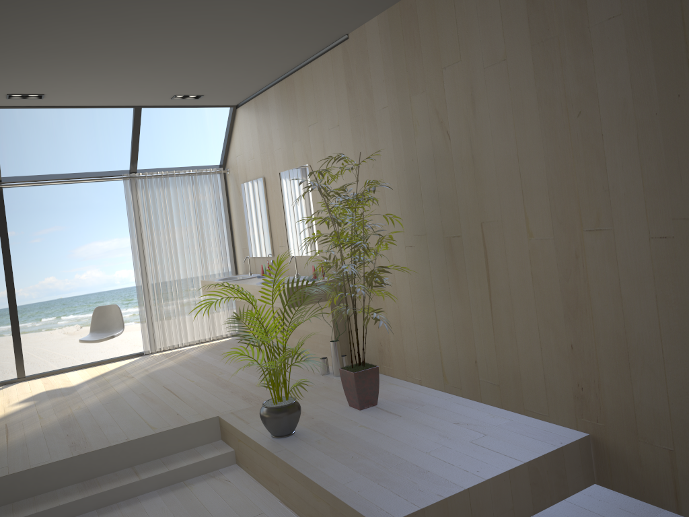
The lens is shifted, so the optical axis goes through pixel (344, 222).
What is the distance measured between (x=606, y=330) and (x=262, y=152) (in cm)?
431

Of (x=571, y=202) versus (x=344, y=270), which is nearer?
(x=571, y=202)

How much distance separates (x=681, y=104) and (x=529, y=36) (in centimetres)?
95

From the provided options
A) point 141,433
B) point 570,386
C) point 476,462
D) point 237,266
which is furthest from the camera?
point 237,266

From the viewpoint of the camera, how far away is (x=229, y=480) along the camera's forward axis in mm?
3767

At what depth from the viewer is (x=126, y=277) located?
16.4m

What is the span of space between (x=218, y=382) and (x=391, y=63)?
308 centimetres

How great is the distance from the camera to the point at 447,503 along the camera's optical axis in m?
2.66

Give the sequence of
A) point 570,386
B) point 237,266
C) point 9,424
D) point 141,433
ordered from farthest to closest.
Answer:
point 237,266 → point 9,424 → point 141,433 → point 570,386

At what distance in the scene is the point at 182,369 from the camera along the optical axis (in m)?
5.90

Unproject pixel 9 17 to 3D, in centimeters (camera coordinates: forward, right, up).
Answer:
(363, -205, 125)

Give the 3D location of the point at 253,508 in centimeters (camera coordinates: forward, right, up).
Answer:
(335, -51, -160)

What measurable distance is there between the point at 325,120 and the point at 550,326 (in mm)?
2733

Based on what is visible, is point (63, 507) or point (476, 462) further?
point (63, 507)

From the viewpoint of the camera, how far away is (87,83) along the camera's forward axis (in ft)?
17.3

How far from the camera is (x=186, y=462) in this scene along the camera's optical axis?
12.8 feet

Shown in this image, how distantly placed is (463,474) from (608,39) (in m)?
2.19

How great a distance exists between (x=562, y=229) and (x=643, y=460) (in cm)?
119

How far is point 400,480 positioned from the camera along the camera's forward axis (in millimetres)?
2878

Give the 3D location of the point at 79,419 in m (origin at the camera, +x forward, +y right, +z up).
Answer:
(4.60, -2.05, -1.52)

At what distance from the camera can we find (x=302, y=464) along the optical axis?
3213 millimetres

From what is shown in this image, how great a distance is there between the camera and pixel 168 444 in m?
4.06
